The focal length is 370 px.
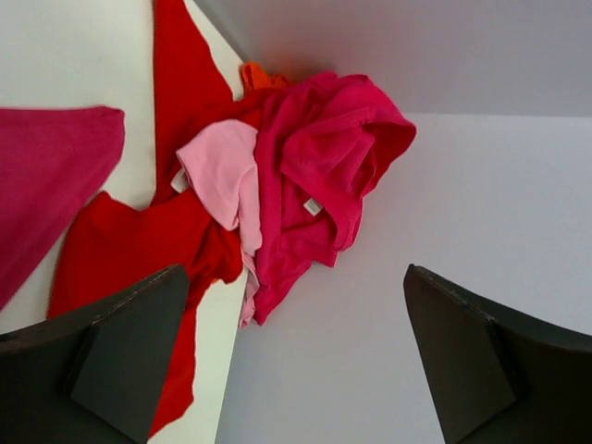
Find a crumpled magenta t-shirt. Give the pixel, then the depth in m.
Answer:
(324, 156), 0.399 m

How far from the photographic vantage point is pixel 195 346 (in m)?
0.419

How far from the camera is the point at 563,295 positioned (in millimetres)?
453

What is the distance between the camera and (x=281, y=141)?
1.332 ft

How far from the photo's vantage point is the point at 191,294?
37.8cm

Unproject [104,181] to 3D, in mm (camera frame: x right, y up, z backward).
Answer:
(-145, 30, -279)

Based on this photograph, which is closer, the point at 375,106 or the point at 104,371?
the point at 104,371

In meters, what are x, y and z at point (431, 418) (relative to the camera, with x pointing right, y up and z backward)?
(0.184, -0.262, -0.478)

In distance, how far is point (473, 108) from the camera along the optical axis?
0.509 m

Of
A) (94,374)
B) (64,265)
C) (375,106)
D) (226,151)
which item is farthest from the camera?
(375,106)

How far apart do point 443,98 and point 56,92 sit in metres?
0.455

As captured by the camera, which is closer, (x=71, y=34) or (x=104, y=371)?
(x=104, y=371)

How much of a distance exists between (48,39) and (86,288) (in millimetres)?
171

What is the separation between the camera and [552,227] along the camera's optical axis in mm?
470

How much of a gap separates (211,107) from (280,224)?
172mm

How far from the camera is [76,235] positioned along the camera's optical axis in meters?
0.262

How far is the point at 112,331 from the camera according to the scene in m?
0.091

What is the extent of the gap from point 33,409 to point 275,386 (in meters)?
0.536
